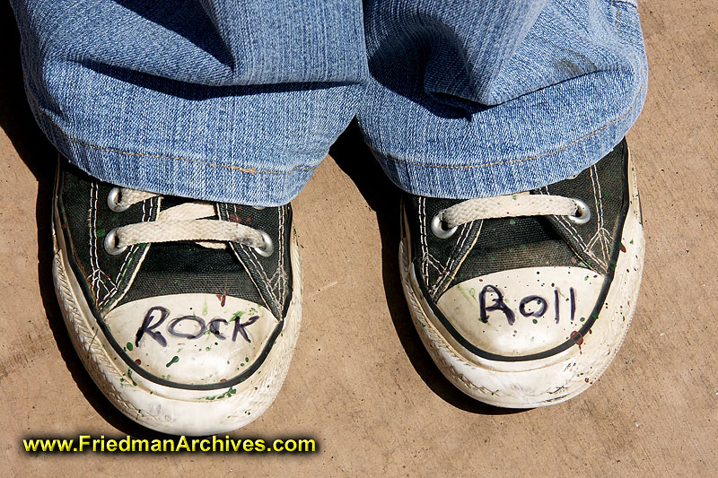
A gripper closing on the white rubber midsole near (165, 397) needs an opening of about 10 centimeters.
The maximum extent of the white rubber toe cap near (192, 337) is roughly 7 centimeters.
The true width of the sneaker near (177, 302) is 11 centimeters.
